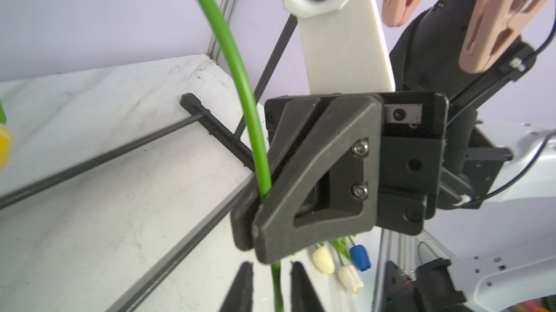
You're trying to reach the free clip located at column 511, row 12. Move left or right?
Right
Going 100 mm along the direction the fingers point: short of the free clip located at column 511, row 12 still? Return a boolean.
False
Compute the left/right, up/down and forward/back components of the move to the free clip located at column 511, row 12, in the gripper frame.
Right: 123 mm; up: 95 mm; forward: 70 mm
